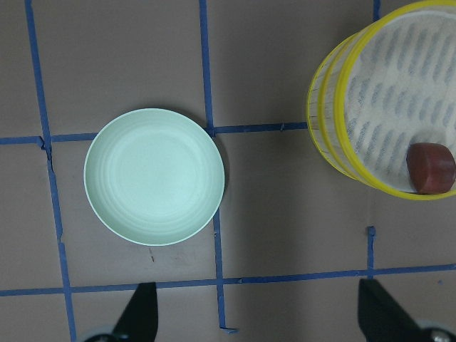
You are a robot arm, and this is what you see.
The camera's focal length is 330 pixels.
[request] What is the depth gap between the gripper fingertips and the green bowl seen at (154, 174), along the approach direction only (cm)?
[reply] ~33.7cm
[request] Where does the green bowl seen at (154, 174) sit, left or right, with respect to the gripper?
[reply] left
